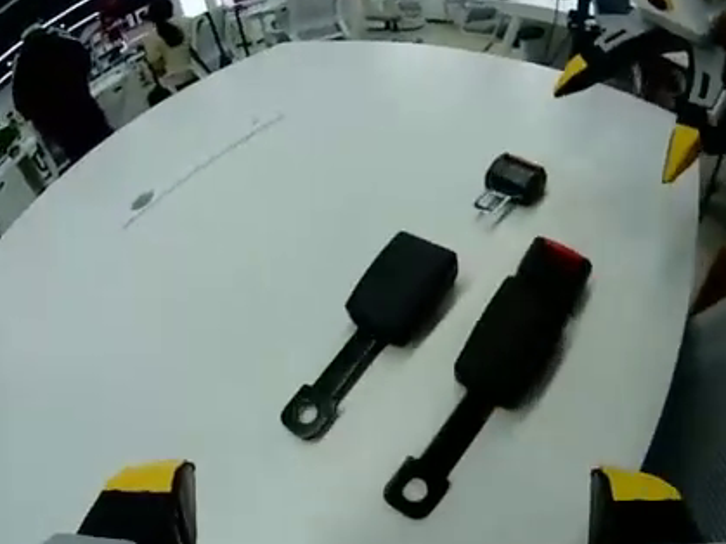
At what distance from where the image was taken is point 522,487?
0.568 feet

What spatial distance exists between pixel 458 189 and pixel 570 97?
1.122 feet

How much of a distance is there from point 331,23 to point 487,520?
354.9 centimetres

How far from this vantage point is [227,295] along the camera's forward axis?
303 mm

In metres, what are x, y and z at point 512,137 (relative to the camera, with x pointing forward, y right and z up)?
(0.406, 0.181, 0.168)

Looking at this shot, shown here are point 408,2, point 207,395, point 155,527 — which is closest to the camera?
point 155,527

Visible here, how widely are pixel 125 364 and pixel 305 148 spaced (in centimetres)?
32.6

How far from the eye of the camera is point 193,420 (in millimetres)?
232

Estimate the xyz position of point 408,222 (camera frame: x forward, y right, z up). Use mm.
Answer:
(328, 40, 45)

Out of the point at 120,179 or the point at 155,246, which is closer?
the point at 155,246

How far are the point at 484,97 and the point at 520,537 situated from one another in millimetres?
541

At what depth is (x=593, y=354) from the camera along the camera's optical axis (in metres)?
0.218

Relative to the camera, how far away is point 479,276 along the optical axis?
0.277 m

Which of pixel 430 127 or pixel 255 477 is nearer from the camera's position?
pixel 255 477

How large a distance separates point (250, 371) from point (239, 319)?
0.164ft

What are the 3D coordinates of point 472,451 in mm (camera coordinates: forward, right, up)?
(194, 64, -107)

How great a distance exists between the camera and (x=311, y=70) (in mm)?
677

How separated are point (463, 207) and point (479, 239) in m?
0.045

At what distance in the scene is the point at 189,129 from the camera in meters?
0.581

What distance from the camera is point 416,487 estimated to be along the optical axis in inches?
7.26

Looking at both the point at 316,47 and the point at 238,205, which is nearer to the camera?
the point at 238,205

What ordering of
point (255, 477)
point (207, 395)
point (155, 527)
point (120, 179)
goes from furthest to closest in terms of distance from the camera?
point (120, 179), point (207, 395), point (255, 477), point (155, 527)

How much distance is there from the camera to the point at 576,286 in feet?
0.747
